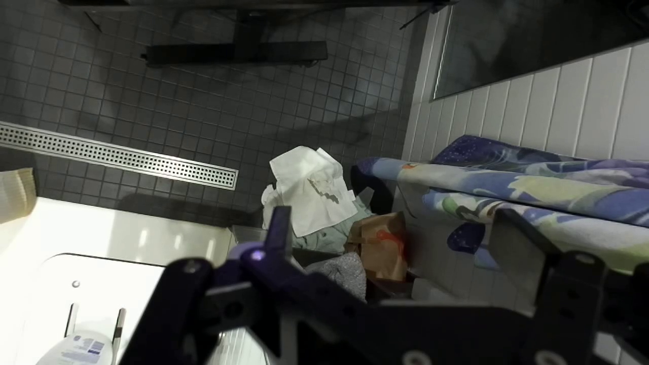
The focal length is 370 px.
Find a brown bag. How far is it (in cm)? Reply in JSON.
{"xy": [381, 243], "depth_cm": 115.1}
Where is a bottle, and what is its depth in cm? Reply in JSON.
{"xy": [81, 350], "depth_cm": 68.3}
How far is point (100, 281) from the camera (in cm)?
74.3
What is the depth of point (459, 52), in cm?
130.7
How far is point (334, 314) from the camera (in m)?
0.083
